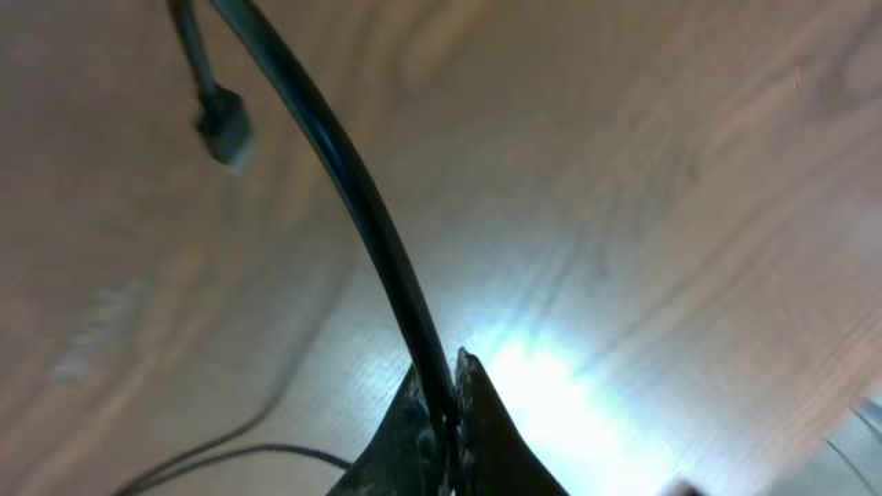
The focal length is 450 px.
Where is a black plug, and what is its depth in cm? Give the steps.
Pixel: (225, 124)
Opposite edges: (213, 93), (238, 172)
Size in the image = sqrt((238 - 213)^2 + (172 - 93)^2) = 83 px
Physical size: about 4.3 cm
Depth = focal length * physical size / size in the image = 450 * 4.3 / 83 = 23.3 cm
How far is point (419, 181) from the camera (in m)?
0.269
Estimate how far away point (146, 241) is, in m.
0.252
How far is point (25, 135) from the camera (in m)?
0.230
